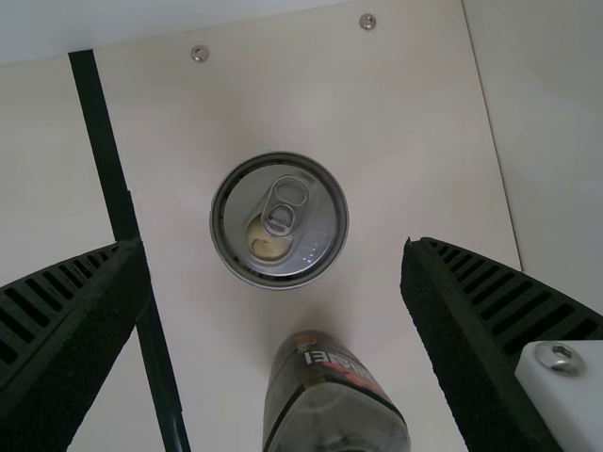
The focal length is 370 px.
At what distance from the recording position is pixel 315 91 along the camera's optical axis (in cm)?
29.9

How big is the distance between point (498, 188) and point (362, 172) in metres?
0.119

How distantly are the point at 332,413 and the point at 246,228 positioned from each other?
9.4cm

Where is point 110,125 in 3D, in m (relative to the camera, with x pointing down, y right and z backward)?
(-0.077, -0.148, -0.285)

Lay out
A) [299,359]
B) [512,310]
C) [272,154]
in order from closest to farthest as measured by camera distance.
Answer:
1. [512,310]
2. [272,154]
3. [299,359]

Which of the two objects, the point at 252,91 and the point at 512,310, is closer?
the point at 512,310

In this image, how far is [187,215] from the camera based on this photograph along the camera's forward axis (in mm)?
290

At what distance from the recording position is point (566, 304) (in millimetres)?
76

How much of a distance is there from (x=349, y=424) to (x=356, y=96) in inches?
9.42

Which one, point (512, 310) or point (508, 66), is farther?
point (508, 66)

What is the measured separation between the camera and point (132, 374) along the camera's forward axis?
285 mm

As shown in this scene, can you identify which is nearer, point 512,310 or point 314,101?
point 512,310

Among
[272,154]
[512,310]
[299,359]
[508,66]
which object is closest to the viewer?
[512,310]

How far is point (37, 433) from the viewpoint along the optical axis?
0.206 feet

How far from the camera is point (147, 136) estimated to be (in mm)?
287

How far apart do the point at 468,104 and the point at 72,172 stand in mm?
324

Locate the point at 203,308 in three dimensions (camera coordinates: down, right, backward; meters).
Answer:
(0.065, -0.078, -0.290)

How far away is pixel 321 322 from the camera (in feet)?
0.978

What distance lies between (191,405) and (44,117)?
251 mm

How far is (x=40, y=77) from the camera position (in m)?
0.281

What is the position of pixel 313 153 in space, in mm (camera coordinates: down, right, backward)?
(-58, 9, -298)

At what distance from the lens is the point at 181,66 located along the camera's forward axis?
0.950 ft

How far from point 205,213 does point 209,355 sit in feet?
0.367
